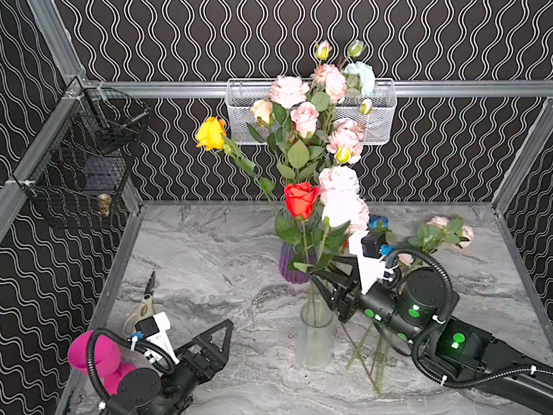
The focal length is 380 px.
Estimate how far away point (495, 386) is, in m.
0.491
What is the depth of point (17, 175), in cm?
72.6
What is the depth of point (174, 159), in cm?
114.2
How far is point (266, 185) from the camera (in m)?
0.818
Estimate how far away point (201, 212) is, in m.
1.204
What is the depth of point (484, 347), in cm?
52.7
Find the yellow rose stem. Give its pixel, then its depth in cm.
(210, 131), 77.7 cm
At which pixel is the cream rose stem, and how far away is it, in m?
(262, 110), 0.810 m
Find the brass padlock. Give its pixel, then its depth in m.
(104, 199), 0.830 m
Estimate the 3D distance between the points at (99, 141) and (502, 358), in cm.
94.6
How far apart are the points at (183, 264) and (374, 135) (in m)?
0.619
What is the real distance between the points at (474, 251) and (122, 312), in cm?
98.2
